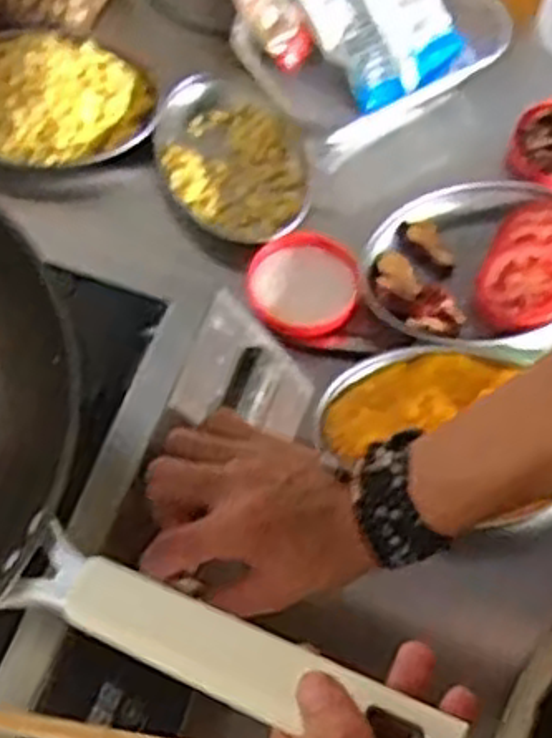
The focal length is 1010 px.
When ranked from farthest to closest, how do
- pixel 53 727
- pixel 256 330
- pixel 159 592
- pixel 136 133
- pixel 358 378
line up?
pixel 136 133
pixel 358 378
pixel 256 330
pixel 159 592
pixel 53 727

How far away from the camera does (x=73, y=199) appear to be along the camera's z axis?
2.725ft

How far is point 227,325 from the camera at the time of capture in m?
0.607

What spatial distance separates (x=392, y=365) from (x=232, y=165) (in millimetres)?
215

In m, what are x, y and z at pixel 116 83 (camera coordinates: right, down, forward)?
(-0.125, -0.221, 0.807)

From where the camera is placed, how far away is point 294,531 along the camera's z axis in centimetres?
51.5

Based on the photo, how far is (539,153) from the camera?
0.816 metres

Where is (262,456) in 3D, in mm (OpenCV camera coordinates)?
(-7, 47, 540)

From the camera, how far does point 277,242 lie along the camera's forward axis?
29.74 inches

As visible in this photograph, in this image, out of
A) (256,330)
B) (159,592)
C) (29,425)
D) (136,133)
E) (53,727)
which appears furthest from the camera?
(136,133)

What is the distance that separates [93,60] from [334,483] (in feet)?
1.462

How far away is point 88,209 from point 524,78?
0.397 meters

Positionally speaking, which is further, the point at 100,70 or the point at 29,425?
the point at 100,70

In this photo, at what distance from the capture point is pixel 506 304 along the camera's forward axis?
74.4cm

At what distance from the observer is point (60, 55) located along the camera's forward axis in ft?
2.604

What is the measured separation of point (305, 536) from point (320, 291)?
273mm

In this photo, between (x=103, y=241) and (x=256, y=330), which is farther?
(x=103, y=241)

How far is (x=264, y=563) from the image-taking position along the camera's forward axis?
0.520 m

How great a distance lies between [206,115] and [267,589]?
1.458 feet

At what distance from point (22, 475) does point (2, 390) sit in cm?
4.5

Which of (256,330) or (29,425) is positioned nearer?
(29,425)

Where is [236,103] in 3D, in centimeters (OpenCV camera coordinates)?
(-3.2, -21.0, 82.7)

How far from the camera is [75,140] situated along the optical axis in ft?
2.591
